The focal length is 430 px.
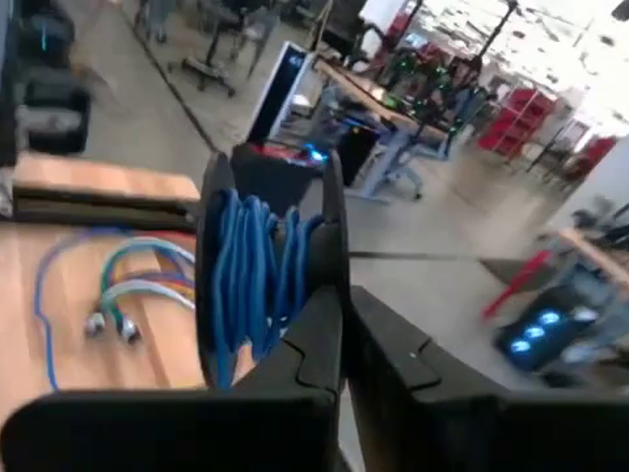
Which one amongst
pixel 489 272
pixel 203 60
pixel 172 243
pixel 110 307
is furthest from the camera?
pixel 203 60

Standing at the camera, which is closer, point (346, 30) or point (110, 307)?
point (110, 307)

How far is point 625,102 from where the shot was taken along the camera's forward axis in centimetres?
472.9

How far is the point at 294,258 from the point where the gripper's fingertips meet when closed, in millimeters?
18

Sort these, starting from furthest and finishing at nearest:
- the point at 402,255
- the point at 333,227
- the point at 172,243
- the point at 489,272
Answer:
the point at 489,272, the point at 402,255, the point at 172,243, the point at 333,227

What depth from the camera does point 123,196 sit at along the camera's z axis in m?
0.673

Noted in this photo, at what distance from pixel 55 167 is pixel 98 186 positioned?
7.4 centimetres

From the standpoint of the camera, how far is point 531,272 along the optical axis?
275.6cm

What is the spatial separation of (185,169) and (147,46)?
2.222m

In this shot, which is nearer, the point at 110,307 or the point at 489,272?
the point at 110,307

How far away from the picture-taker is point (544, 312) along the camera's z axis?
2.318m

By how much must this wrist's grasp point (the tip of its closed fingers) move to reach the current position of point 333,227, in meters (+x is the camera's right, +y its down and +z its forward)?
(-0.002, -0.019, 0.002)

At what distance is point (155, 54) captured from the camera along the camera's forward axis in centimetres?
383.5

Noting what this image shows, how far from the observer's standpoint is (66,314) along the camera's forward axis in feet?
1.541

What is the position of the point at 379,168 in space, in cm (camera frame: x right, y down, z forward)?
(51.7, -54.5, 339.1)

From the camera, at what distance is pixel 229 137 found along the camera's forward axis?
3.143 m

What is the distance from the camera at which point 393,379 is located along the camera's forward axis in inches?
2.49

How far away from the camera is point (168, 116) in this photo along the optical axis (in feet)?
9.723

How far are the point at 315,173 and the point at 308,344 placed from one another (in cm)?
243.3

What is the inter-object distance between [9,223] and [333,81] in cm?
330.1

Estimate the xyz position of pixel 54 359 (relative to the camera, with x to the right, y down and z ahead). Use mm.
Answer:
(-270, 128, 423)

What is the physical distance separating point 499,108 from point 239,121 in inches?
142.33

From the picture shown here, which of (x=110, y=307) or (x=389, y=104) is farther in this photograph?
(x=389, y=104)

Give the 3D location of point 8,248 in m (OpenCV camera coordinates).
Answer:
(-0.381, 0.015, 0.504)

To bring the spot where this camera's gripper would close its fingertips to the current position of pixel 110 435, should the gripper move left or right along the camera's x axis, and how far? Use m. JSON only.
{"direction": "left", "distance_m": 0.023}

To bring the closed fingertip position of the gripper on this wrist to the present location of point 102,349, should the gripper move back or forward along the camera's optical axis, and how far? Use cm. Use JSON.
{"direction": "forward", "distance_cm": 34.8}

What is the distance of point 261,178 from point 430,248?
1.607m
